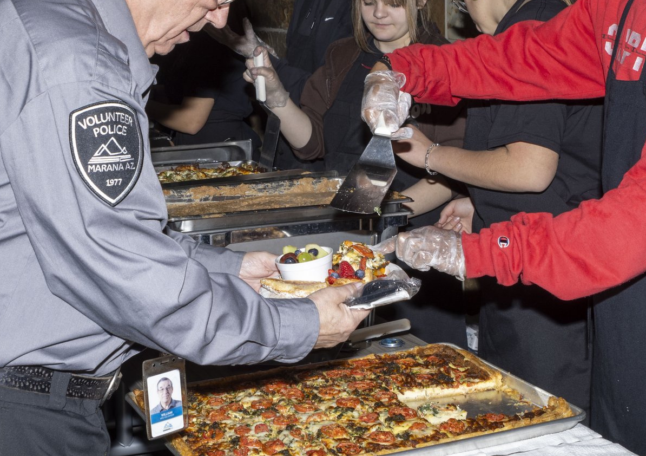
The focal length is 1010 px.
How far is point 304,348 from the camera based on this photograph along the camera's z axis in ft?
5.58

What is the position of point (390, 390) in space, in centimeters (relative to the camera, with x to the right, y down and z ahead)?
(15, 34, 217)

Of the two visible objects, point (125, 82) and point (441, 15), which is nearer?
point (125, 82)

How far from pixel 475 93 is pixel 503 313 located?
2.18ft

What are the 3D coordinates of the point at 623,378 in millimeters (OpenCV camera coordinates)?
(601, 299, 2020)

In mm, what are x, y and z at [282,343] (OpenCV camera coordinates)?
(-64, 184, 1660)

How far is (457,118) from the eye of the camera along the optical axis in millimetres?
3294

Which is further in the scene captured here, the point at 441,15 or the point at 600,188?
the point at 441,15

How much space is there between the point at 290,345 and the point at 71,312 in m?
0.35

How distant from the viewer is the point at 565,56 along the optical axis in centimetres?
232

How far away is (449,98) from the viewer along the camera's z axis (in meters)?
2.55

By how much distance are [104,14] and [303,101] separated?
229 centimetres

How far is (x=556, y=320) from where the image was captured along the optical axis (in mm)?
2719

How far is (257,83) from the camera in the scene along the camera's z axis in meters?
3.63

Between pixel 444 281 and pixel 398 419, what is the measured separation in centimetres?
139

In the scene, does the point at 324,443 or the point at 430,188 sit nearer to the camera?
the point at 324,443

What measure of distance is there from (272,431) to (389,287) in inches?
15.4

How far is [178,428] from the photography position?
1677mm

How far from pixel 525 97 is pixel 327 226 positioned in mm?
856

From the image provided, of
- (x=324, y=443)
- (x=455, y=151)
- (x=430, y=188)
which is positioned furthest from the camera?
(x=430, y=188)

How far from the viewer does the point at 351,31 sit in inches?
154

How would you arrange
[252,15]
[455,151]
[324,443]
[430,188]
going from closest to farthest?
[324,443] → [455,151] → [430,188] → [252,15]

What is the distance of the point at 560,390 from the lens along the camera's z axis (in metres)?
2.73
